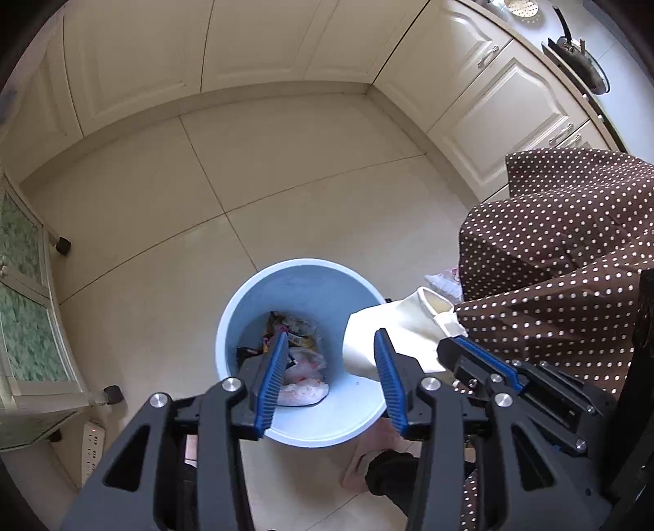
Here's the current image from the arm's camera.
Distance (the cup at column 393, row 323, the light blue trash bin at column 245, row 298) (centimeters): 19.3
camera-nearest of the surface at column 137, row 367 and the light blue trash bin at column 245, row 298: light blue trash bin at column 245, row 298
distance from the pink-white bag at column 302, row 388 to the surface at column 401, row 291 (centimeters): 41.2
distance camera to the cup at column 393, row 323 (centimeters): 16.8
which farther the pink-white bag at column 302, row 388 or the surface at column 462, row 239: pink-white bag at column 302, row 388
